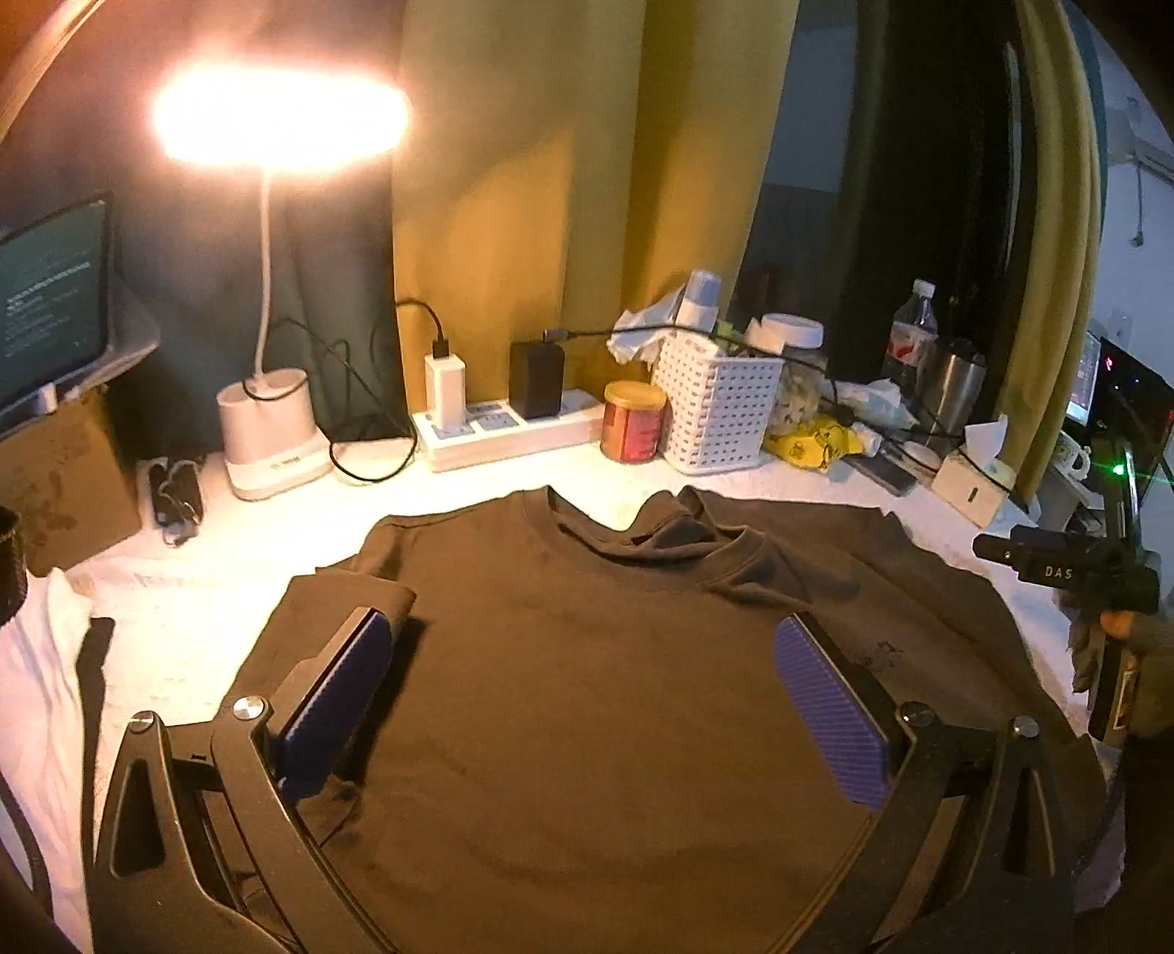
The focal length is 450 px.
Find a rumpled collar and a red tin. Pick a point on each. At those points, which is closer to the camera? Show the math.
Rumpled collar: pixel (661, 544), depth ≈ 28.6 cm
Red tin: pixel (633, 431), depth ≈ 38.9 cm
Comparison: 28.6 < 38.9
Answer: rumpled collar
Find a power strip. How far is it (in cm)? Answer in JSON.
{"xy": [507, 434], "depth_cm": 38.1}
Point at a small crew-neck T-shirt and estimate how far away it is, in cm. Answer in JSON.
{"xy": [588, 698], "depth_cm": 20.7}
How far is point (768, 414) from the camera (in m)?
0.393
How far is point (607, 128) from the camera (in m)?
0.305
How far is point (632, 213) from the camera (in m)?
0.378
